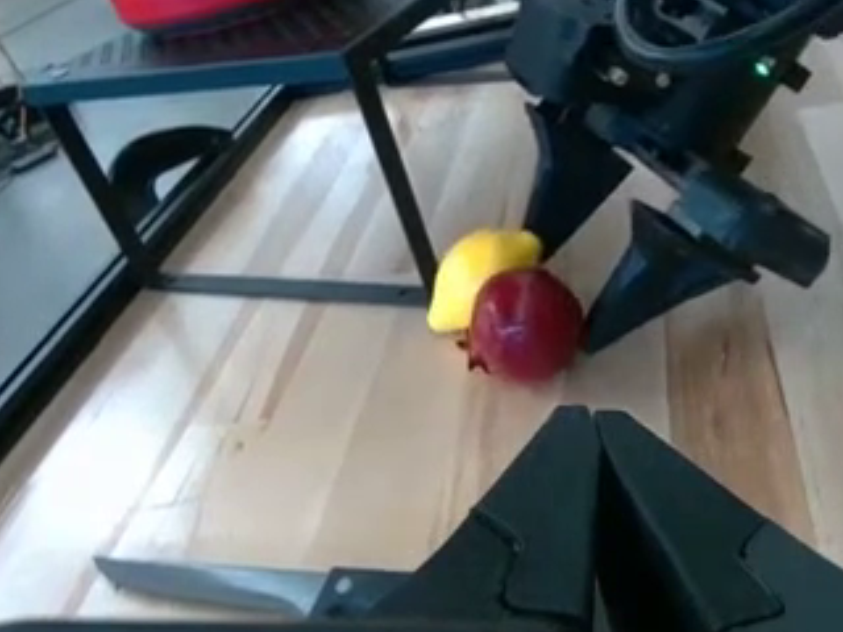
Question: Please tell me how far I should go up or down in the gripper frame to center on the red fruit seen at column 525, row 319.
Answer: down by 0.07 m

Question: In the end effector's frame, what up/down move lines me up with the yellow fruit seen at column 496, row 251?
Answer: down by 0.05 m

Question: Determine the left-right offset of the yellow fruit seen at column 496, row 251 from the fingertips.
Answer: left by 0.02 m

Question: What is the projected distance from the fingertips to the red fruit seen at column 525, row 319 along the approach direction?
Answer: 0.24 m

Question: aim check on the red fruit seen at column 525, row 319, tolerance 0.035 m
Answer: no

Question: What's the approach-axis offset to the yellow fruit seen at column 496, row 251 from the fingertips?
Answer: 0.29 m

